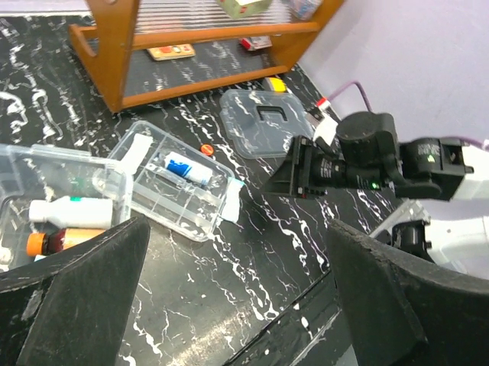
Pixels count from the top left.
(1) Which way — left or right — should the gripper slide to line up with the white bottle @ column 69, row 211?
Solution: left
(2) In the image, does the gripper appear to the left of the orange-capped brown bottle @ column 41, row 244? (yes/no)
Solution: no
(3) In the direction the gripper is pointing, would moving 0.2 meters leave the fingertips short of the orange-capped brown bottle @ column 41, row 244? (yes/no)
Solution: no
